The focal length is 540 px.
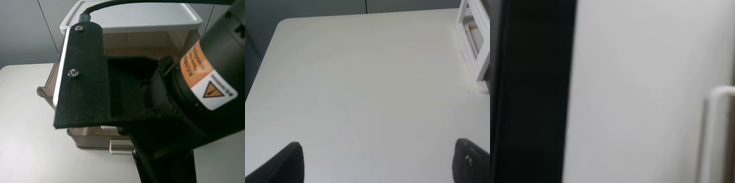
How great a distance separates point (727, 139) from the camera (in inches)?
14.04

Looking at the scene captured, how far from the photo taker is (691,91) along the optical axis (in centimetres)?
35.9

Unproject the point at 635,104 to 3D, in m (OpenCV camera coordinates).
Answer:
(0.015, 0.008, 0.357)

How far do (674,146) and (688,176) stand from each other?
2.2 centimetres

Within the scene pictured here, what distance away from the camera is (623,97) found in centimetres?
35.7

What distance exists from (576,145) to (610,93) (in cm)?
4.0

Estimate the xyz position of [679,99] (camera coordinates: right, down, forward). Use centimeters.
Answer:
(4.5, 0.5, 35.9)

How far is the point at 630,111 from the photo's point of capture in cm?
35.7

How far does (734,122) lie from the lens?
35.4 centimetres

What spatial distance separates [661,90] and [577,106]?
57 millimetres

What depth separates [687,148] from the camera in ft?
1.180

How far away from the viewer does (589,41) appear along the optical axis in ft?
1.163

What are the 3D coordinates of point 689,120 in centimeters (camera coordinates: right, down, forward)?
(5.1, 1.9, 35.9)

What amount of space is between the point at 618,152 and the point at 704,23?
103mm

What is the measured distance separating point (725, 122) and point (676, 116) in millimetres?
33

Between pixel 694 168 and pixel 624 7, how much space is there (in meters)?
0.116

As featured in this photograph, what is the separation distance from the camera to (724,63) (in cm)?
36.0

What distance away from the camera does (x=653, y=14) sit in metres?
0.357
